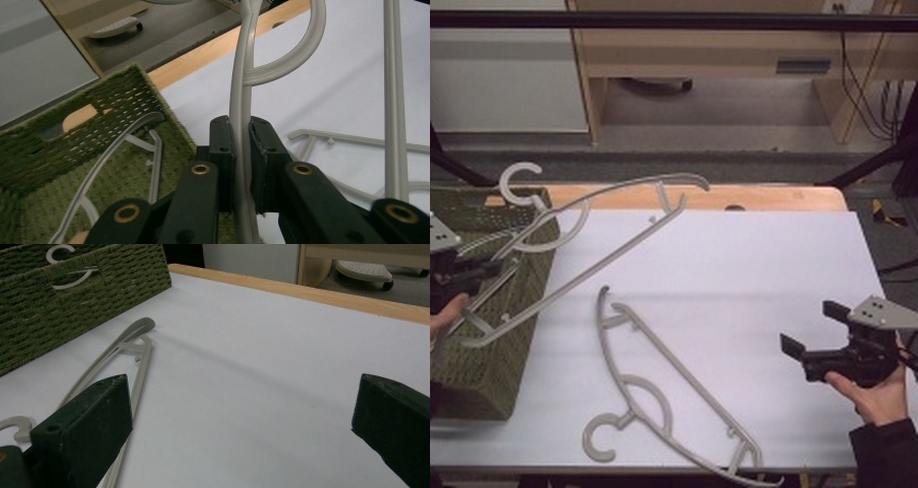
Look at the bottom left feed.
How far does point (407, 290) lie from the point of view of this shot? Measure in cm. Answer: 153.4 centimetres
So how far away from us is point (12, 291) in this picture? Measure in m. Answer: 0.349 metres
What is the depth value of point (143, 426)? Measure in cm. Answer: 26.7 centimetres
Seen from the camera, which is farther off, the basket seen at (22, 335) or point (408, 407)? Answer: the basket seen at (22, 335)
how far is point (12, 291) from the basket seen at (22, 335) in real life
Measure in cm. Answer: 6.5 centimetres
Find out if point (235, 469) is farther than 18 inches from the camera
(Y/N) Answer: N
